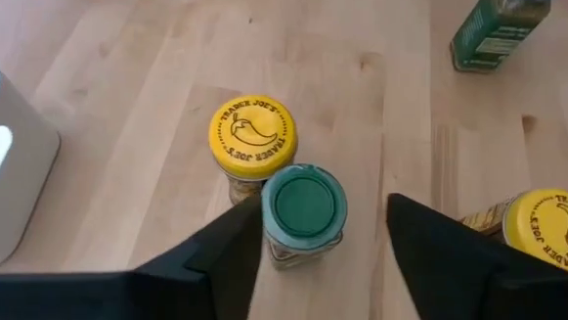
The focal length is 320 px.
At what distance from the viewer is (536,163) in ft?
0.96

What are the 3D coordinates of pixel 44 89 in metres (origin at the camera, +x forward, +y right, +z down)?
(0.302, -0.226, -0.066)

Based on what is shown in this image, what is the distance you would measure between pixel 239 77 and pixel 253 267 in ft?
0.83

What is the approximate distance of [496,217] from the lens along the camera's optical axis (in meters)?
0.19

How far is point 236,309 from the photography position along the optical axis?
7.6 centimetres

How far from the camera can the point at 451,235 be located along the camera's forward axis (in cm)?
7.2

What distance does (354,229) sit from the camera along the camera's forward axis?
0.26 metres

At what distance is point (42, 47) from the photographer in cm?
32.1

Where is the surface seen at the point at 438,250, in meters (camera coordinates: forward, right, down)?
(0.073, 0.036, 0.021)

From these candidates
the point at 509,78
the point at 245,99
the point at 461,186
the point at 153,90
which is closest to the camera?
the point at 245,99

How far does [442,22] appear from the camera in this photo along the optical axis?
1.175ft

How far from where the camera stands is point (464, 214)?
10.60 inches

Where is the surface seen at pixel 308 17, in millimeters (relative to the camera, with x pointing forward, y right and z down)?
(352, 28, -160)

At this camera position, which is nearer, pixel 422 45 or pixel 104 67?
pixel 104 67

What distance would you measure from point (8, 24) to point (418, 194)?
440 mm

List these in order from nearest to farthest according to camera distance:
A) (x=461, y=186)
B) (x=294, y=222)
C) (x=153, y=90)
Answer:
(x=294, y=222) → (x=461, y=186) → (x=153, y=90)

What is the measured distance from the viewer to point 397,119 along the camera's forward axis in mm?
304

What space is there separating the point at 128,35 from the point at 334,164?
0.826 feet

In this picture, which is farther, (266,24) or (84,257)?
(266,24)

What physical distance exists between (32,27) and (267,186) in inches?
13.28

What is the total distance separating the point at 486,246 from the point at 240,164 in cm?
12.0

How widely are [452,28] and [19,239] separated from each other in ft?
1.51

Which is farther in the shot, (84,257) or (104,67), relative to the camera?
(104,67)
